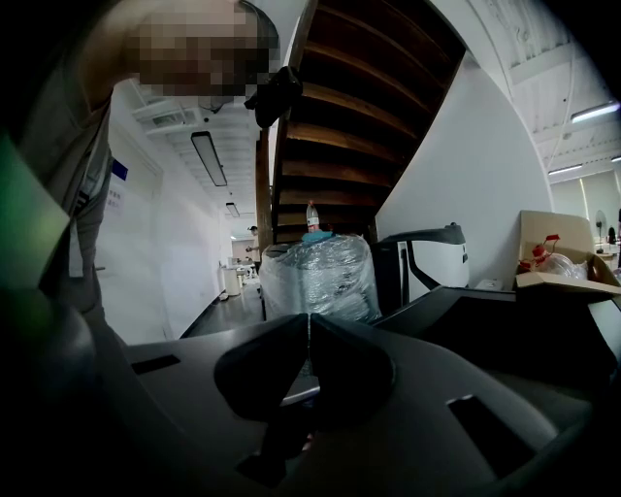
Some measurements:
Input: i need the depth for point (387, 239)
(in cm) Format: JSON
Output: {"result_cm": 108}
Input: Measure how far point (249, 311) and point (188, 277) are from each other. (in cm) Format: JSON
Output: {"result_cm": 123}
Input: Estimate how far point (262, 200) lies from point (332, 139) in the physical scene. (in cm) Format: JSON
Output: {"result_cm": 92}
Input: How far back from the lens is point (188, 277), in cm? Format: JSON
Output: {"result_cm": 194}
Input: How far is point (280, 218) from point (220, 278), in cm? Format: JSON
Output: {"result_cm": 332}
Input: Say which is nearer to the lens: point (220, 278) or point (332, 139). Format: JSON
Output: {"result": "point (332, 139)"}
